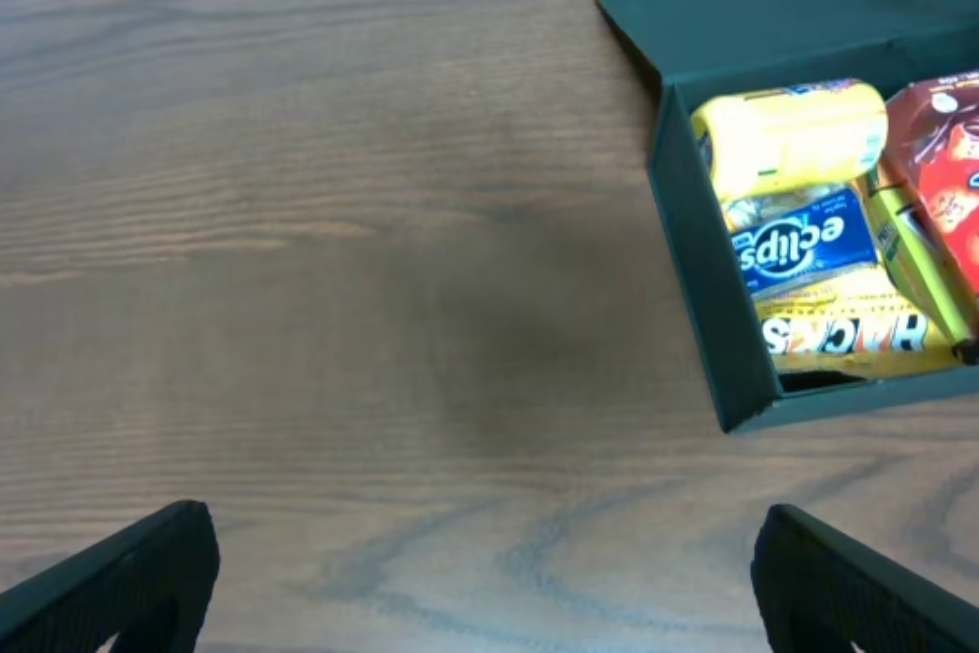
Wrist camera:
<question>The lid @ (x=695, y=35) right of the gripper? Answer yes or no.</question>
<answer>Yes</answer>
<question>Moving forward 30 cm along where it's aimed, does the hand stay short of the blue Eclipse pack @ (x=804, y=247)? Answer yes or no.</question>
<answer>No</answer>
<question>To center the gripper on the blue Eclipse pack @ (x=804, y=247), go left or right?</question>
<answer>The answer is right.</answer>
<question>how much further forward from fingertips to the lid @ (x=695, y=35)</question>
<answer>The lid @ (x=695, y=35) is 0.319 m ahead.</answer>
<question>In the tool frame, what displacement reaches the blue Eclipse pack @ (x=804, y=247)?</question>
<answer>The gripper should go 0.173 m right, 0.027 m down and 0.230 m forward.</answer>
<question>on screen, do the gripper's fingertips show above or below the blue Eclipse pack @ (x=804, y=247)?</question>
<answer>In the photo, the gripper's fingertips are below the blue Eclipse pack @ (x=804, y=247).</answer>
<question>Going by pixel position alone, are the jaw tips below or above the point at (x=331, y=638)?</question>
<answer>The jaw tips appear above the point at (x=331, y=638) in the picture.</answer>
